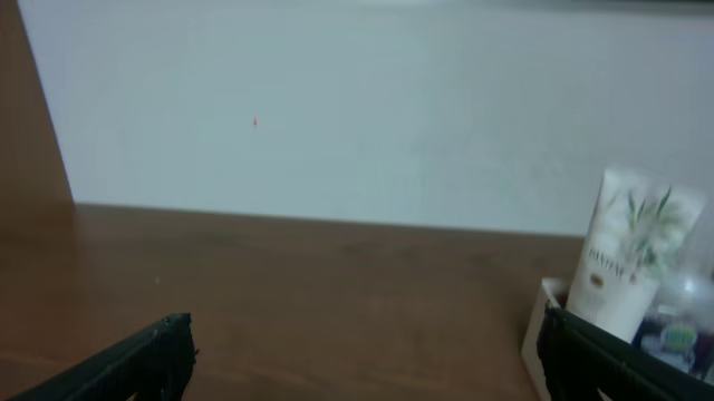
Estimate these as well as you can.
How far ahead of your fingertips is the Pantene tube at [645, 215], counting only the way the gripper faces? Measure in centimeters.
~15.1 cm.
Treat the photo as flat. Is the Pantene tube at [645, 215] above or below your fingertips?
Above.
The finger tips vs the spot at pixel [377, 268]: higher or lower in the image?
Lower.
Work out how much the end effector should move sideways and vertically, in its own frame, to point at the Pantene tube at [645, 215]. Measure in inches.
7.9 in right; 1.9 in down.
